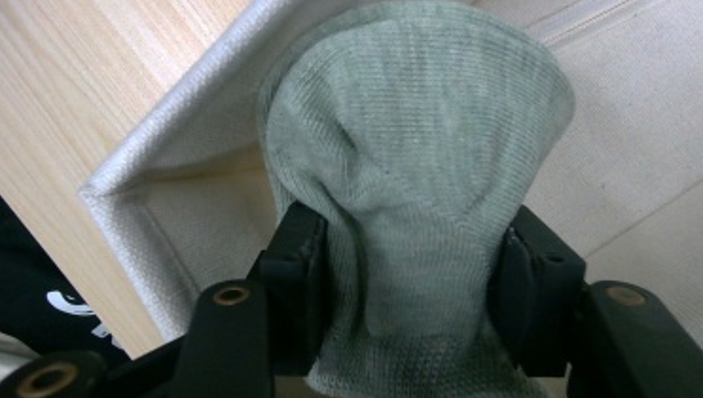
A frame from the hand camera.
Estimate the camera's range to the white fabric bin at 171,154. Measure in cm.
8.2 centimetres.
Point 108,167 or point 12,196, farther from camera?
Point 12,196.
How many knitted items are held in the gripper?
Just one.
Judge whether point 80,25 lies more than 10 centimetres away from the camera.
Yes.
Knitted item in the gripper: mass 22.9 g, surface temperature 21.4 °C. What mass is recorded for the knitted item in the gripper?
The recorded mass of the knitted item is 22.9 g.
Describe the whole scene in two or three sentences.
A black two-fingered gripper holds a ribbed, grey-green knitted item that looks like a sock above an off-white fabric container. The container sits on a light surface with a wood grain. Part of something black with white markings shows at the left edge.
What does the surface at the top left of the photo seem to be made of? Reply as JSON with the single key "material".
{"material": "wood or wood-effect laminate"}
